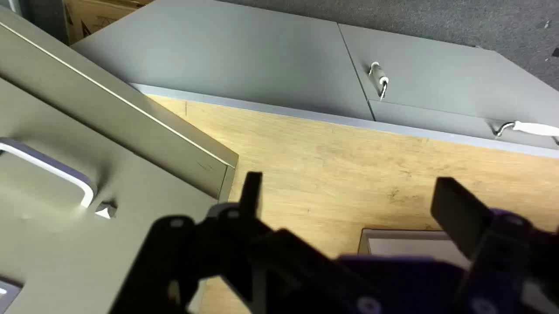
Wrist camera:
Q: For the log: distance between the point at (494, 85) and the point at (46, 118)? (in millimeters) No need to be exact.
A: Approximately 970 millimeters
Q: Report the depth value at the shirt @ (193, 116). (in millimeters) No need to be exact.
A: Shirt not visible
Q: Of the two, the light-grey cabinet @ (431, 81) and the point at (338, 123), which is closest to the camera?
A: The point at (338, 123)
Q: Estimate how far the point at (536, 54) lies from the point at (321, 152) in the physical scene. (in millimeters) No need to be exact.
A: Approximately 1408 millimeters
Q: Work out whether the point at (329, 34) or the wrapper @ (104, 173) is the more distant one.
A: Wrapper not visible
